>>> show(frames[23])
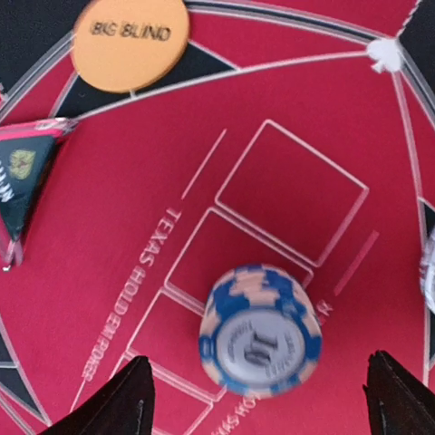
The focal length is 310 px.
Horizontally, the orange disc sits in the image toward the left.
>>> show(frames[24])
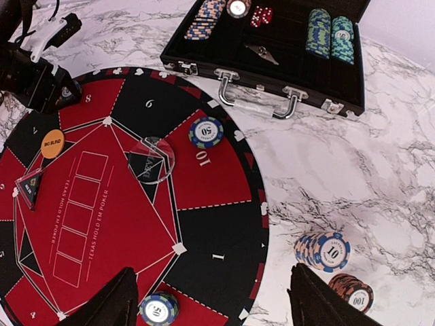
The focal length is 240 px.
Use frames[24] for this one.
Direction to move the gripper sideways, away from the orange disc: right.
